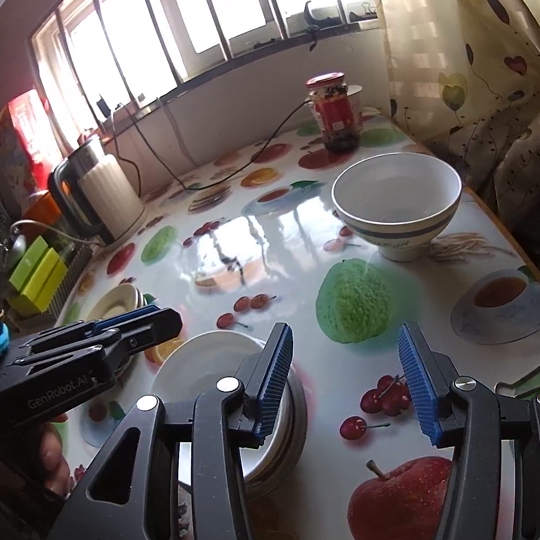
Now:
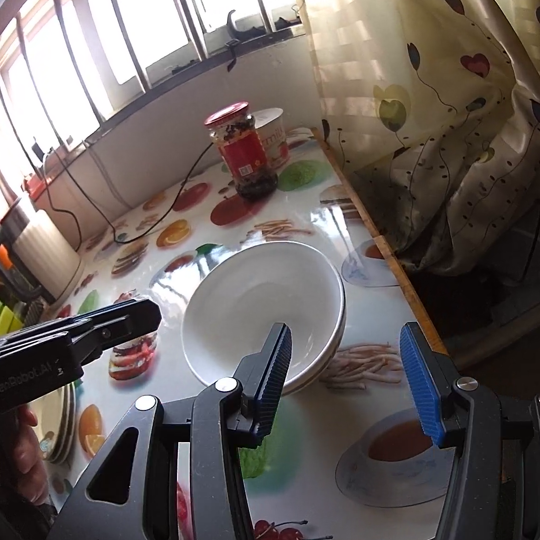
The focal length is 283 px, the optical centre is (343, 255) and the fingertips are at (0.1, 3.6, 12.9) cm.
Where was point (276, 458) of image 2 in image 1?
[397, 314]
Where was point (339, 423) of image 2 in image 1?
[448, 282]
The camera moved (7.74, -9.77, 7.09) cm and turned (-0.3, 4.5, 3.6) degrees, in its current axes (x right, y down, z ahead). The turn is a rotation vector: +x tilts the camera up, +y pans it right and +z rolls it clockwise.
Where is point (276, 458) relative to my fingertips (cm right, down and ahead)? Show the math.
Same point in image 1: (397, 314)
Lens distortion: too large to triangulate
Estimated depth ≈ 15.8 cm
Right of the camera ≈ -4.7 cm
Down from the camera ≈ 14.3 cm
Offset = (right, down, depth) − fingertips = (-4.7, 14.3, 15.8) − (0.1, 3.6, 12.9) = (-4.8, 10.7, 2.9) cm
Would the fingertips close on that exact spot? no
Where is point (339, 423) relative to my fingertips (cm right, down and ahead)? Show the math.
Same point in image 1: (448, 282)
Lens distortion: too large to triangulate
Estimated depth ≈ 17.0 cm
Right of the camera ≈ -0.3 cm
Down from the camera ≈ 11.5 cm
Offset = (right, down, depth) − fingertips = (-0.3, 11.5, 17.0) − (0.1, 3.6, 12.9) = (-0.4, 7.9, 4.1) cm
Would the fingertips close on that exact spot? no
